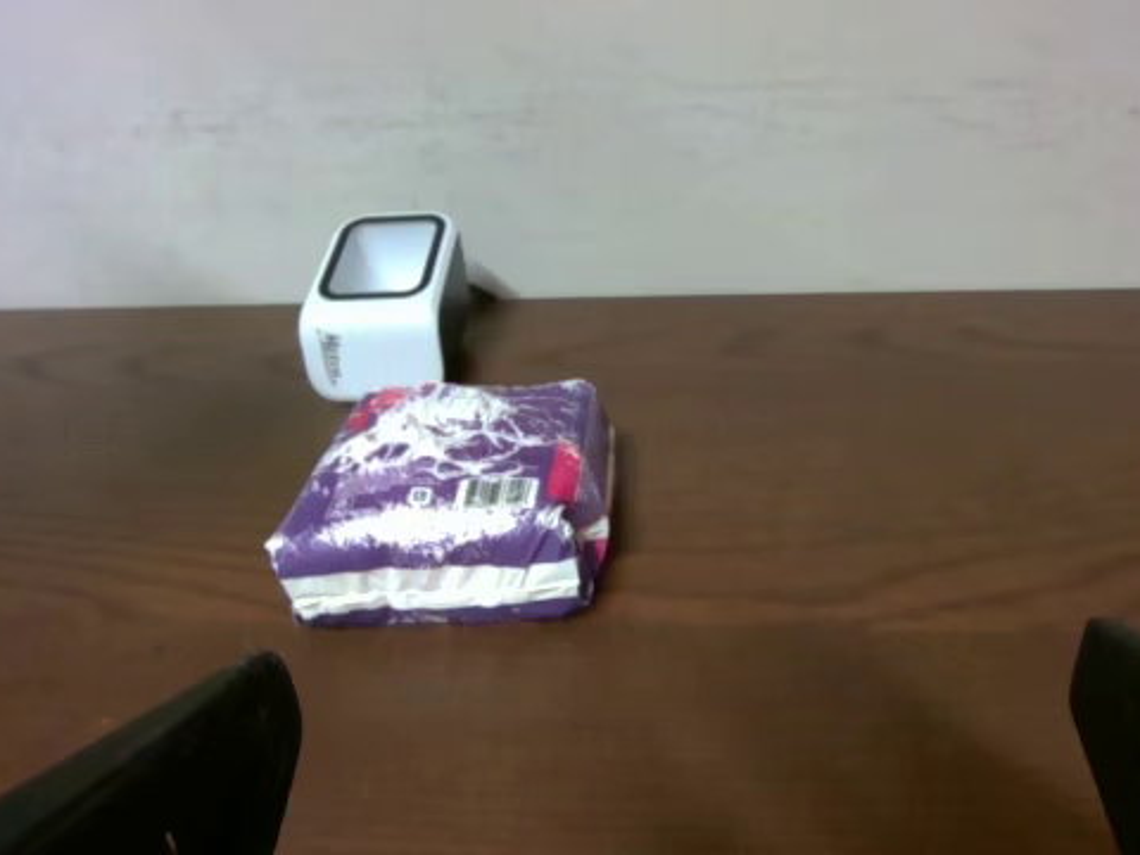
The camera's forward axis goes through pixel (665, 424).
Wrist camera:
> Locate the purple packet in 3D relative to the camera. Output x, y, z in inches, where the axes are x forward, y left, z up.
11.8, 3.4, -1.6
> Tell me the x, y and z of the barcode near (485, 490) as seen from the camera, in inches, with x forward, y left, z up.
12.3, 2.8, -1.0
